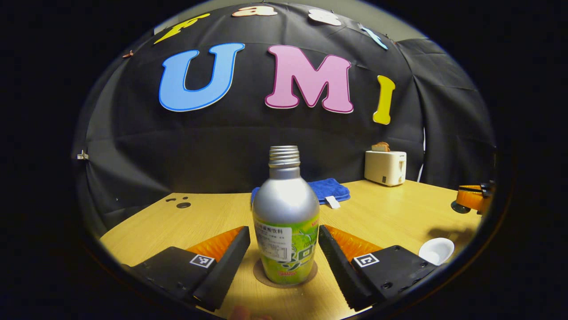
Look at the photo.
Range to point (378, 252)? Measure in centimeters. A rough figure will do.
6 cm
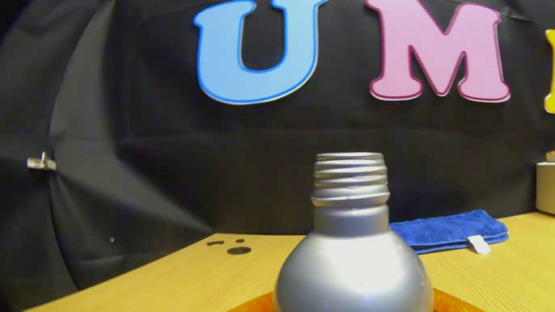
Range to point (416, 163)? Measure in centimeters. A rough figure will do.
49 cm
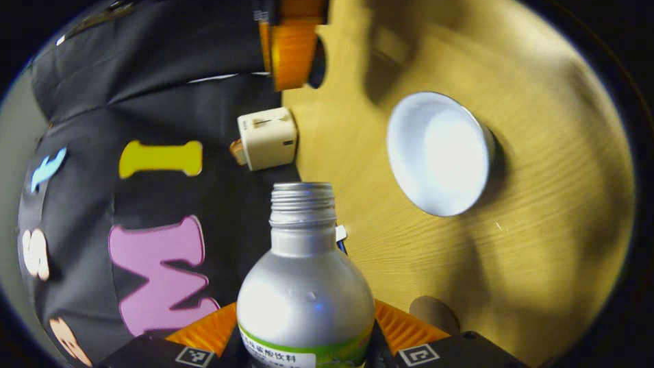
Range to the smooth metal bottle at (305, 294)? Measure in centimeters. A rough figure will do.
7 cm
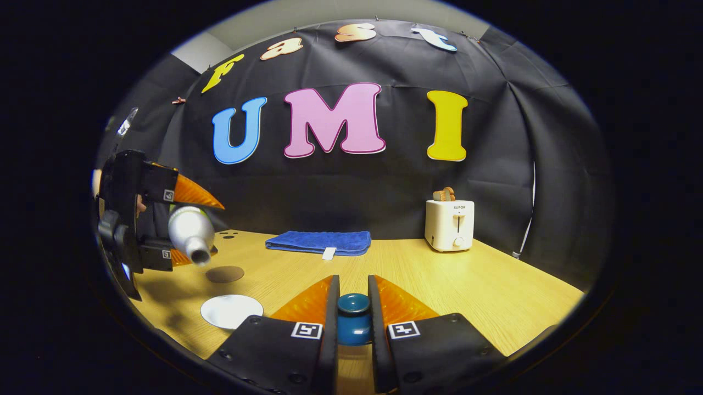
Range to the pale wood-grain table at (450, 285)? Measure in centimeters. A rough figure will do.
27 cm
